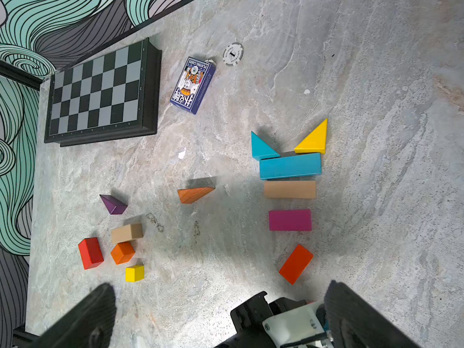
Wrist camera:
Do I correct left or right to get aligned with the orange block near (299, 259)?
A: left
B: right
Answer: B
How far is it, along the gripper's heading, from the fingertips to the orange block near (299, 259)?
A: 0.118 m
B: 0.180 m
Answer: B
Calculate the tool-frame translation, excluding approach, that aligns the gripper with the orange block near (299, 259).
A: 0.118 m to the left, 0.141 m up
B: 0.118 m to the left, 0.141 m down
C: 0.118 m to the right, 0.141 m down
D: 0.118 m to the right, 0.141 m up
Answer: C
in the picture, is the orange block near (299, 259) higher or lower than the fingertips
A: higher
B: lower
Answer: A
